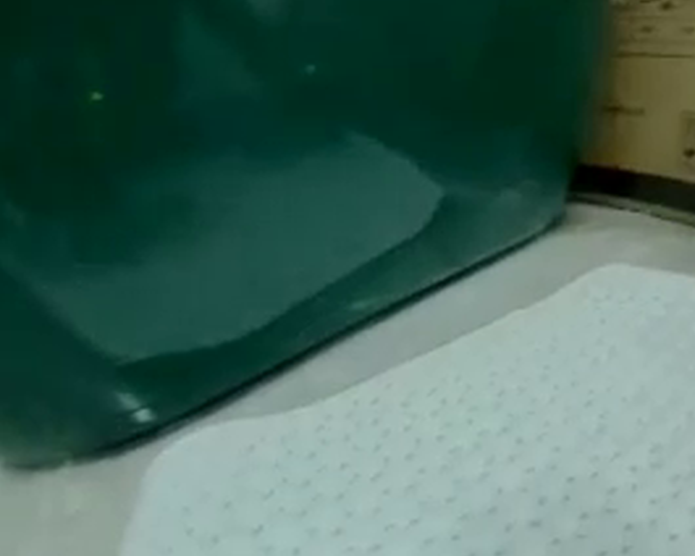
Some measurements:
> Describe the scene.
A large, glossy dark green object stands on a pale surface. A whitish, textured mat lies in front of it, and something beige or tan is partly visible at the upper right.
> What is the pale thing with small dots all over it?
It looks like a flat mat or sheet with a dotted texture.
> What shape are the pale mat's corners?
The visible corners of the mat are rounded.
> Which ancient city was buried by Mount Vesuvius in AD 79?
Pompeii was buried when Mount Vesuvius erupted in AD 79.
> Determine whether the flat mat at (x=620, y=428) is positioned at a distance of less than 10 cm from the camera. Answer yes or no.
no
